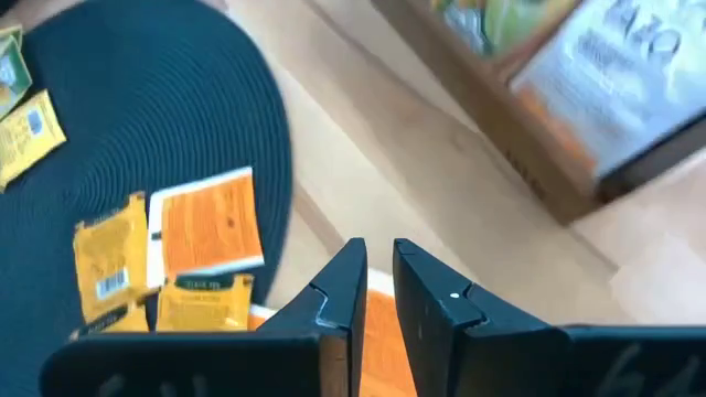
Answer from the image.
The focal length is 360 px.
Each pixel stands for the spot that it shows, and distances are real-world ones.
Prompt: Estimate the distance that separates the point at (337, 317) and the point at (79, 104). Answer in a sentence.
Response: The distance of the point at (337, 317) from the point at (79, 104) is about 350 mm.

Prompt: Estimate the distance that separates the point at (215, 117) and the point at (682, 122). Answer in a sentence.
Response: The distance of the point at (215, 117) from the point at (682, 122) is about 267 mm.

Prompt: Estimate the distance that separates the point at (309, 136) and the point at (333, 171). Answer in a sentence.
Response: The distance of the point at (309, 136) from the point at (333, 171) is about 32 mm.

